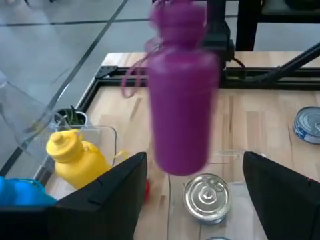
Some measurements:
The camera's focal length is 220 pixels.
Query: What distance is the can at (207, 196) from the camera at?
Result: Roughly 38.3 centimetres.
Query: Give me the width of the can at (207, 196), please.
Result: Roughly 8.3 centimetres.
